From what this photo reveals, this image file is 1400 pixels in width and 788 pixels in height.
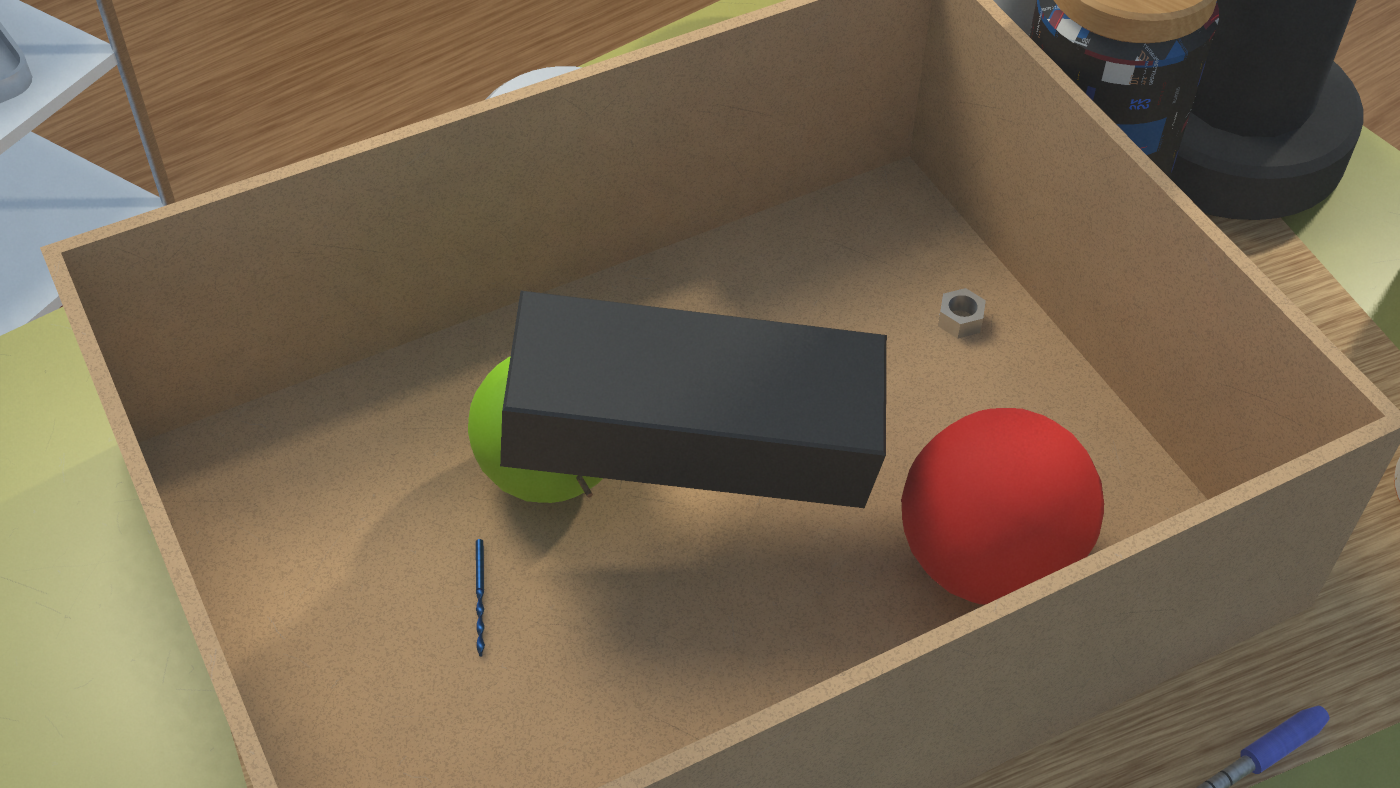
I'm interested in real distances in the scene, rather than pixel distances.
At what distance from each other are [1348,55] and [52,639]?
1878 mm

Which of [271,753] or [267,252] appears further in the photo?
[267,252]

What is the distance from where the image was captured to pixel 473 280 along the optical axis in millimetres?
762

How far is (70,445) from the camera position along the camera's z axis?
0.74 meters

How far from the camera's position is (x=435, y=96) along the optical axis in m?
2.07

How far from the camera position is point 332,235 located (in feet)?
2.30

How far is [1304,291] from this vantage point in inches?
31.47

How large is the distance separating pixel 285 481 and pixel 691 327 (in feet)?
0.65

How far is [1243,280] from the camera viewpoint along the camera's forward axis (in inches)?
25.37

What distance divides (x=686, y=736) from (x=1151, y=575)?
0.603 feet

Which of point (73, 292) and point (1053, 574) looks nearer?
point (1053, 574)

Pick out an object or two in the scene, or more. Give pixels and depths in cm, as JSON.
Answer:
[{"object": "plug", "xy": [1271, 747], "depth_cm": 64.0}]

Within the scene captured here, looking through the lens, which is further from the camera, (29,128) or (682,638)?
(29,128)

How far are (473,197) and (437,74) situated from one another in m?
1.42

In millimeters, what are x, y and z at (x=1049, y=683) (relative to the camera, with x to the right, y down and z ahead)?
(124, 102, 610)

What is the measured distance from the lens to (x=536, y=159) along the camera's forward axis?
72.7 centimetres

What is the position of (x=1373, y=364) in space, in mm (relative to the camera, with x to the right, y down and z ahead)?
(302, -13, 772)

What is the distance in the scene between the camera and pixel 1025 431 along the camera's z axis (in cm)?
64.4
